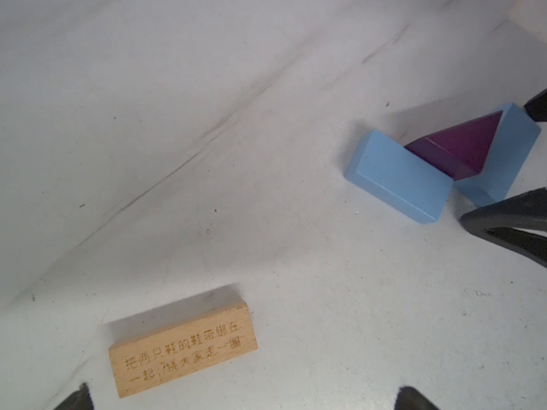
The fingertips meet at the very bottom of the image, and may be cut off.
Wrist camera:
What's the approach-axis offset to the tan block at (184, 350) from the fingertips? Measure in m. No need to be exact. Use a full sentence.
The forward distance from the fingertips along the gripper's axis to the tan block at (184, 350) is 0.05 m.

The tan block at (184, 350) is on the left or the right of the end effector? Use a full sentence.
Relative to my fingers, the tan block at (184, 350) is on my left.

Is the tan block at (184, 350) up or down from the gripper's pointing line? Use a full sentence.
In the gripper's own frame, the vertical direction toward the tan block at (184, 350) is down.

